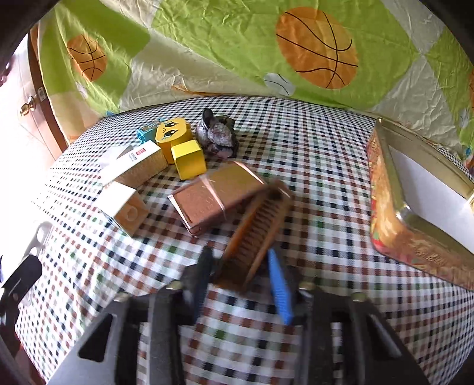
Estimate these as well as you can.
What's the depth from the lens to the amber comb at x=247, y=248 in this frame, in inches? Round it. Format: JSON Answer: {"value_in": 5}
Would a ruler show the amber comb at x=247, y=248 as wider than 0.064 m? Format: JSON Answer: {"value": false}
